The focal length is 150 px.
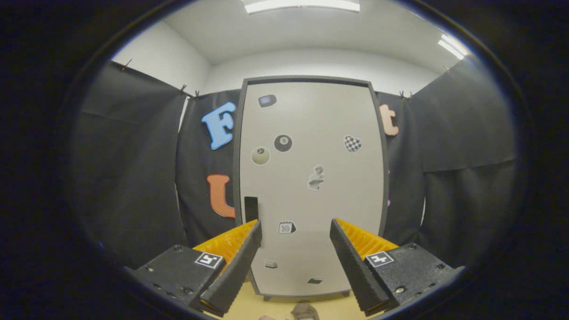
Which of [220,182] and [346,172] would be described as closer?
[346,172]

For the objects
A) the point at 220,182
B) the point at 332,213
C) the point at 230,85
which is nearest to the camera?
the point at 332,213

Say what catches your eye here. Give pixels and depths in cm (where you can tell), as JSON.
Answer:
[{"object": "closed shoe cabinet door", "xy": [310, 188], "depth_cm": 34.8}, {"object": "dark handle", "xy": [251, 209]}]

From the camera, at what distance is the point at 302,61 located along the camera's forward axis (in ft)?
4.774

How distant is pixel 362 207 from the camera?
33.1cm

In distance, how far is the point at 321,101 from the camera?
0.374 metres

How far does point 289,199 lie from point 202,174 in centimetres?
92.5

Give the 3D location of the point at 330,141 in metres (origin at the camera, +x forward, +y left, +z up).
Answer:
(0.359, -0.113, 0.054)

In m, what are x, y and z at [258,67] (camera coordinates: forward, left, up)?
(1.602, 0.355, 1.367)

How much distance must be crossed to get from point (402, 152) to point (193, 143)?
5.255ft

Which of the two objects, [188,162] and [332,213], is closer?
[332,213]

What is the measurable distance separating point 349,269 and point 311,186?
277 mm

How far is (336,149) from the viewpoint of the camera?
35.5 centimetres

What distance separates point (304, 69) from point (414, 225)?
2.006 m

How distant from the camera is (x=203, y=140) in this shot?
1.043 metres

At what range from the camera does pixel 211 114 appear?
1.057 metres

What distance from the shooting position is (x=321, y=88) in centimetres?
37.9

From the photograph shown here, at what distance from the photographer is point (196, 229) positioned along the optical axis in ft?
3.155
